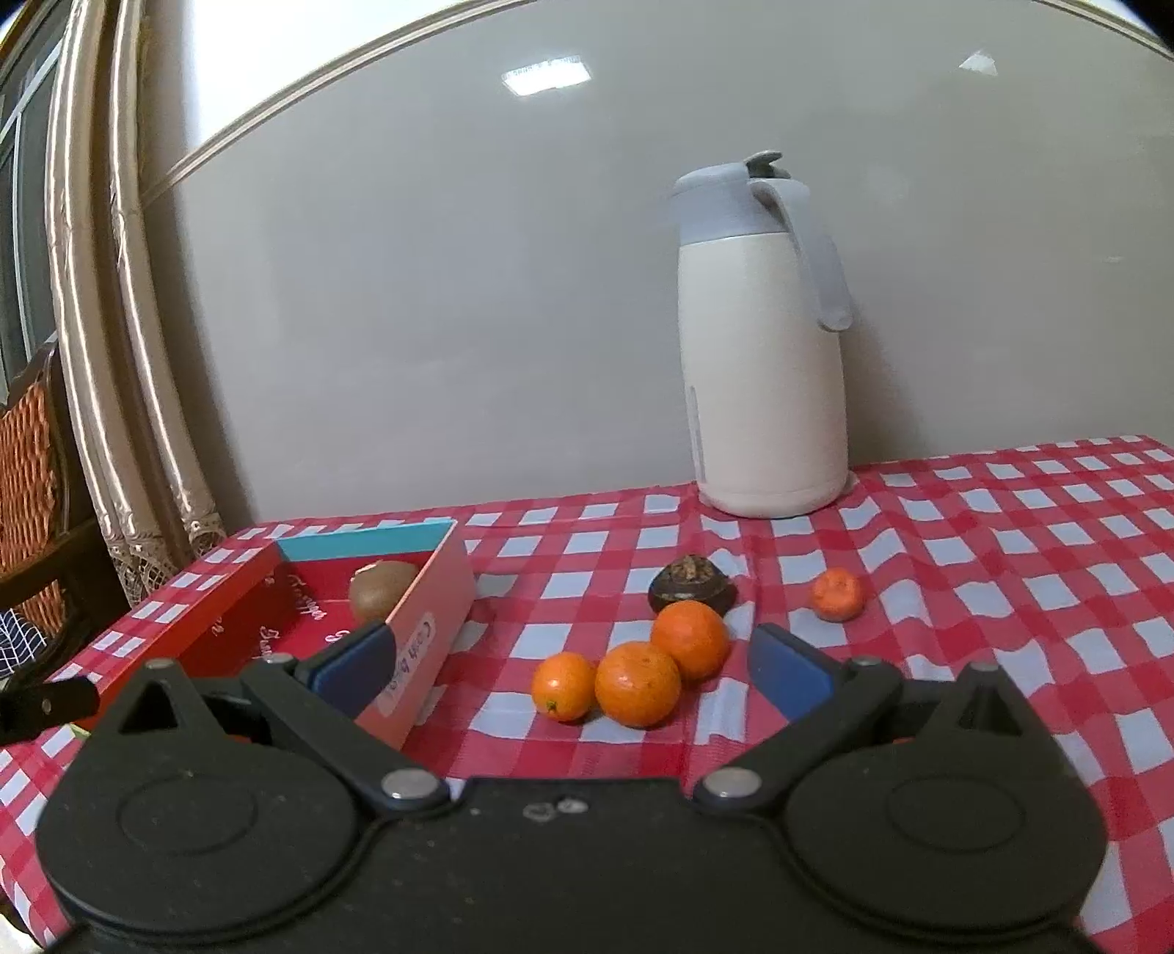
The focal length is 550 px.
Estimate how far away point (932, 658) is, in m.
0.206
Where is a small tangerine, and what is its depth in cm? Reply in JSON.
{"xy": [837, 593], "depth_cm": 25.6}
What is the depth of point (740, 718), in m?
0.213
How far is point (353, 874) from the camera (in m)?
0.041
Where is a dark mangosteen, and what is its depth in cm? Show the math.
Position in the image: (690, 584)
Opposite edges: (651, 583), (735, 586)
Span in pixels = √((735 − 651)² + (586 − 583)²) = 84 px
Physical span ≈ 4.7 cm
Depth = focal length × physical span ÷ span in pixels = 550 × 4.7 ÷ 84 = 30.8 cm
